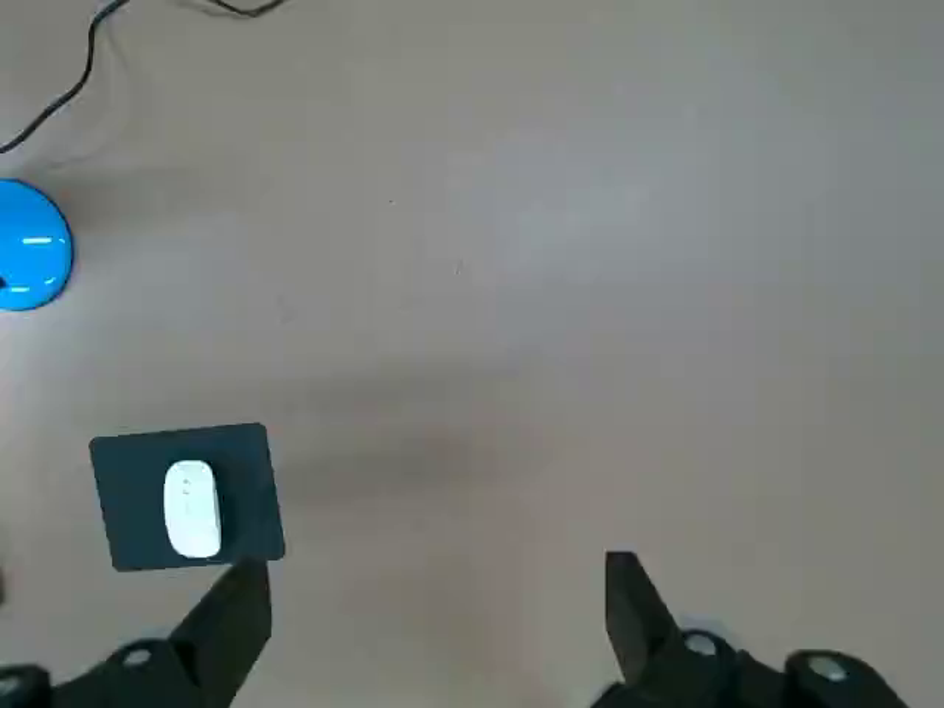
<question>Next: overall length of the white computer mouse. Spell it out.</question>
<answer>eleven centimetres</answer>
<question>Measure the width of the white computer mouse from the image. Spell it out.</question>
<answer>six centimetres</answer>
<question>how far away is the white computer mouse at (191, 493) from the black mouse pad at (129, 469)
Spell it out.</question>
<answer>nine centimetres</answer>
